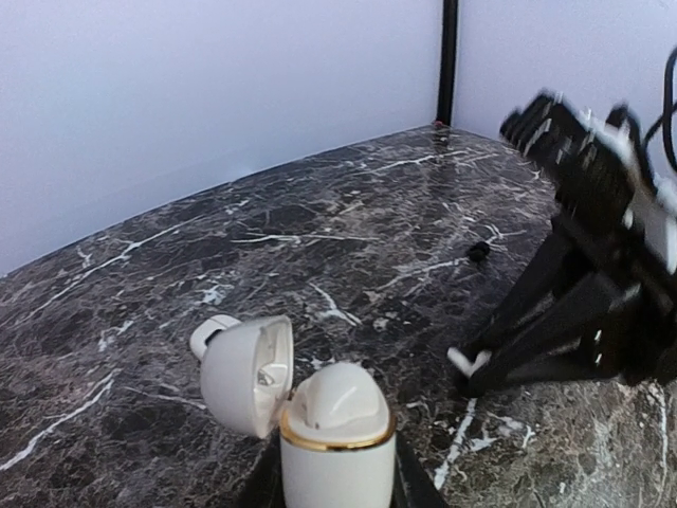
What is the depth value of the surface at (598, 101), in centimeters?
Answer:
57.1 cm.
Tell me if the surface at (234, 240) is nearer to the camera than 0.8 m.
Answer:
yep
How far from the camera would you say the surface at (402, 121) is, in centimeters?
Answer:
Maybe 81.5 cm.
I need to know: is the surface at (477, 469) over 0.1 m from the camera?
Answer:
yep
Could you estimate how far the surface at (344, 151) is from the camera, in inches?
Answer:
It's 25.9 in away.
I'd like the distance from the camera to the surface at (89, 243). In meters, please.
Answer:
It's 0.421 m away.
